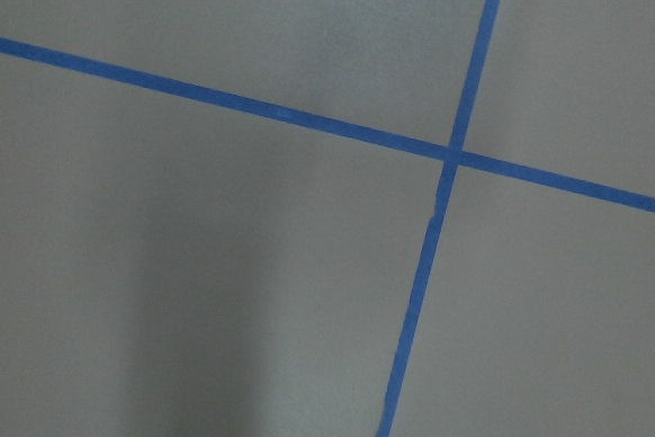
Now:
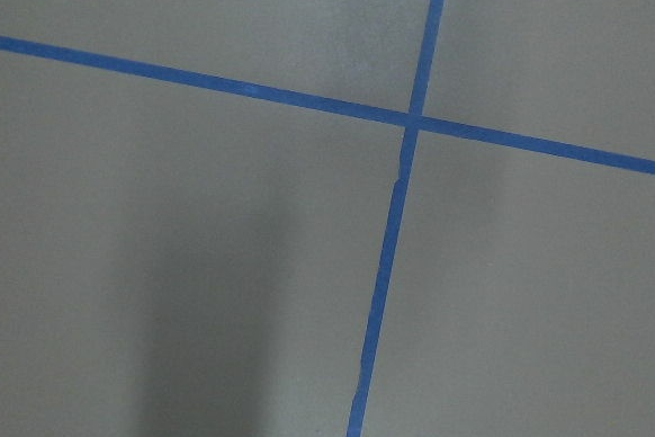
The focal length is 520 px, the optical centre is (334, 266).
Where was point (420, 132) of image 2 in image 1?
[459, 167]
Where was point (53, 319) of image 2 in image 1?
[66, 345]
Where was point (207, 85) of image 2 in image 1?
[236, 105]
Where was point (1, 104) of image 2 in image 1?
[13, 113]
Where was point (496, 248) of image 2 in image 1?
[528, 293]
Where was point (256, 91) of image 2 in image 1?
[287, 115]
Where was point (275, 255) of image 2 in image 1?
[300, 289]
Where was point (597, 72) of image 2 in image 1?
[645, 115]
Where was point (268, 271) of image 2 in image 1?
[292, 306]
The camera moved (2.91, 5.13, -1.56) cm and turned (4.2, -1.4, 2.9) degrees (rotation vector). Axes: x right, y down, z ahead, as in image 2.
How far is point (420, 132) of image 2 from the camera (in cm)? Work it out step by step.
In image 1: (459, 167)
Lens distortion: small
Corrected for the turn = (459, 167) rotated by (-4.2, 1.4, -2.9) degrees = (467, 199)
Disparity in y = 199 − 132 = 67 px
Pixels from centre = 199 − 266 = -67 px
Depth = (focal length × move down − pixels from centre × move ahead) / disparity = (520 × 5.13 − (-67) × (-1.56)) / 67 = (2667.6 − 104.52) / 67 = 2563.08 / 67 = 38.3 cm
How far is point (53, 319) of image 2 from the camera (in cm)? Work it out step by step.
In image 1: (66, 345)
Lens distortion: small
Corrected for the turn = (66, 345) rotated by (-4.2, 1.4, -2.9) degrees = (83, 397)
Disparity in y = 397 − 319 = 78 px
Pixels from centre = 397 − 266 = 131 px
Depth = (focal length × move down − pixels from centre × move ahead) / disparity = (520 × 5.13 − 131 × (-1.56)) / 78 = (2667.6 − (-204.36)) / 78 = 2871.96 / 78 = 36.8 cm
